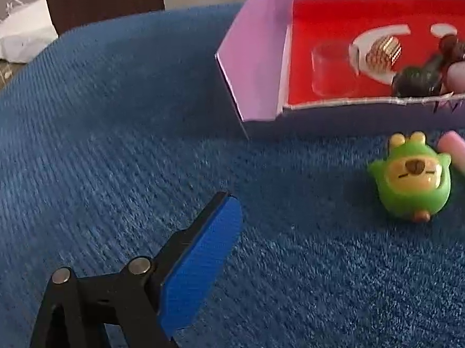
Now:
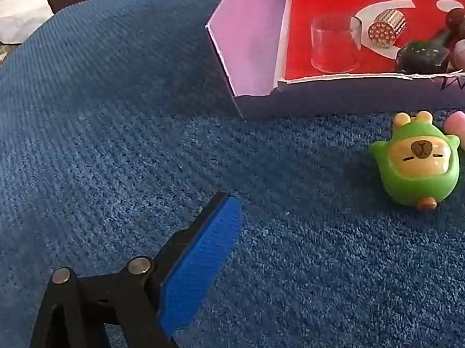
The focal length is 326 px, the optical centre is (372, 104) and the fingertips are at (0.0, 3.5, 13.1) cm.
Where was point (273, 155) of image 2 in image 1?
[279, 175]
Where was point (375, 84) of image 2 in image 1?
[372, 108]
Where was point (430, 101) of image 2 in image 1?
[424, 123]
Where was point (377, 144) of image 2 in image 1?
[375, 163]
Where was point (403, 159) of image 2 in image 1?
[398, 176]
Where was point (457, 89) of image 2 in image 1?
[449, 111]
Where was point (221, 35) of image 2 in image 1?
[228, 63]
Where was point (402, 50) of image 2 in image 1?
[397, 75]
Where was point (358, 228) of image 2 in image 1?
[358, 240]
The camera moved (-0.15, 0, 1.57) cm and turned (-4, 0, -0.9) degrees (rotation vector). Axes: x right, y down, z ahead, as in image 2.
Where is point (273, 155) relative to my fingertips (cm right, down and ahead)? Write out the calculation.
Match in image 1: (279, 175)
Lens distortion: small
Without the rotation = (279, 175) rotated by (4, 0, 0.9) degrees = (279, 150)
Shift in x = 279 - 273 = 6 px, too small to triangulate
Depth by eye ≈ 18.0 cm
Right of the camera ≈ -5.7 cm
Down from the camera ≈ 2.9 cm
From the fingertips = (right, down, depth) - fingertips = (-5.7, 2.9, 18.0) - (0.0, 3.5, 13.1) = (-5.7, -0.6, 4.9) cm
Between the fingers? no
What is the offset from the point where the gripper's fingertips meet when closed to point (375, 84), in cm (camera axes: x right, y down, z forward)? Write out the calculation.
Match in image 1: (372, 108)
Lens distortion: small
Without the rotation = (372, 108) rotated by (4, 0, 0.9) degrees = (372, 85)
Shift in x = 372 - 375 = -3 px, too small to triangulate
Depth by eye ≈ 18.3 cm
Right of the camera = (x - centre x) × depth / focal length = (375 - 372) × 18.3 / 326 = 0.2 cm
Down from the camera = (y - centre y) × depth / focal length = (84 - 104) × 18.3 / 326 = -1.1 cm
From the fingertips = (right, down, depth) - fingertips = (0.2, -1.1, 18.3) - (0.0, 3.5, 13.1) = (0.2, -4.6, 5.2) cm
Between the fingers? no
